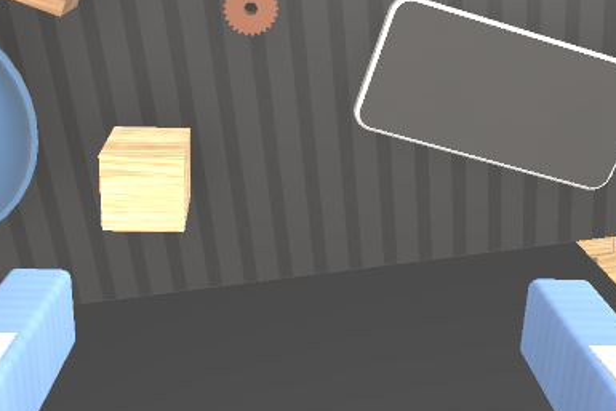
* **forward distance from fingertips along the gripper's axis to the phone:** 25.6 cm
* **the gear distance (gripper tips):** 24.3 cm
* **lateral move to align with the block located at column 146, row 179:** left: 7.3 cm
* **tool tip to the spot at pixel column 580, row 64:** 30.4 cm
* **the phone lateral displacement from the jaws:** right: 11.9 cm
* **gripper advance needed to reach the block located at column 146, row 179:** 21.1 cm
